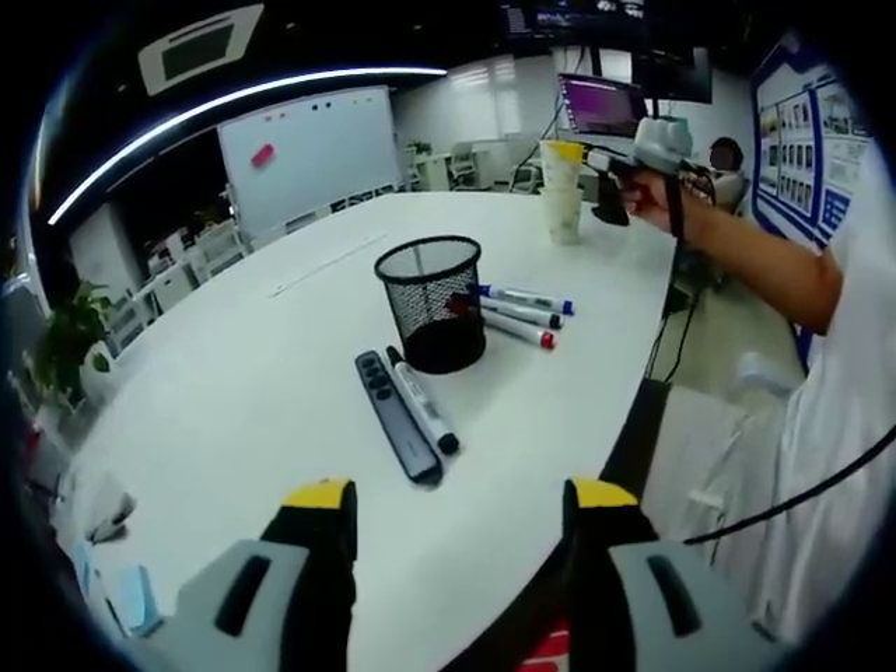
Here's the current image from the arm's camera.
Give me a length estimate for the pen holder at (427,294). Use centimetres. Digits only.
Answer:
12.8
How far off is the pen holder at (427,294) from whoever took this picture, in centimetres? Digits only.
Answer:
21.4
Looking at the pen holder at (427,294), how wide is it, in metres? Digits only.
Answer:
0.070
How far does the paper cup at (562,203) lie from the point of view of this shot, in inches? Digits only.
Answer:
16.2
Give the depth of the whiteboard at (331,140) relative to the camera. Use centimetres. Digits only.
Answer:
108.0
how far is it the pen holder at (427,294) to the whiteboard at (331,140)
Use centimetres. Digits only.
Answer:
140.4
